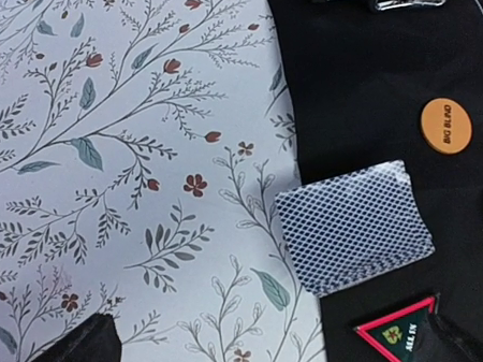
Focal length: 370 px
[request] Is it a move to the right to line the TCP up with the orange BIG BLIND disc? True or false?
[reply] true
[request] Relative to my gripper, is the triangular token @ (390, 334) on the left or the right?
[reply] right
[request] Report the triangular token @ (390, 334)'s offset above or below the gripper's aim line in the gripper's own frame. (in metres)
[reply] down: 0.120 m
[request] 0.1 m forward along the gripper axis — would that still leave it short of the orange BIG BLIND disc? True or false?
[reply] true
